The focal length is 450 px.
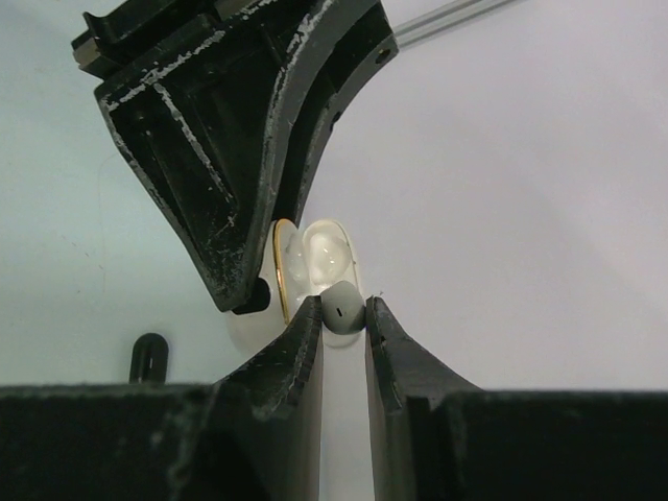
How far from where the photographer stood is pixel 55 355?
417 mm

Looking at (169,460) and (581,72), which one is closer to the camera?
(169,460)

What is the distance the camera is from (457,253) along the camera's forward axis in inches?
27.37

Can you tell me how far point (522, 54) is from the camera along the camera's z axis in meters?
0.682

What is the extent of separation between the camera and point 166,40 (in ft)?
0.467

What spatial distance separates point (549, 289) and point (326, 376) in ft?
1.284

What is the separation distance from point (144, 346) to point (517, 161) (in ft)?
1.846

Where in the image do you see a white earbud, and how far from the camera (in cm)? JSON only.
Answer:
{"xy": [342, 307], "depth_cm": 14.1}

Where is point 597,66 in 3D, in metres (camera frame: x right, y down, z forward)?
(0.378, -0.264, 0.628)

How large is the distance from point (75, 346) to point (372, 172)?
0.522m

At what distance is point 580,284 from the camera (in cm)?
60.4

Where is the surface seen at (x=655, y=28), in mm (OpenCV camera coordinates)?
(443, -305, 600)

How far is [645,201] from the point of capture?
579 millimetres

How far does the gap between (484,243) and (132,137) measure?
1.973ft

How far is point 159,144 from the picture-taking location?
0.159 meters

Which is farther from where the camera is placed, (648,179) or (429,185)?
(429,185)

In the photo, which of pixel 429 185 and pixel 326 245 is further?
pixel 429 185

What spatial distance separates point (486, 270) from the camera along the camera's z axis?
0.669 metres
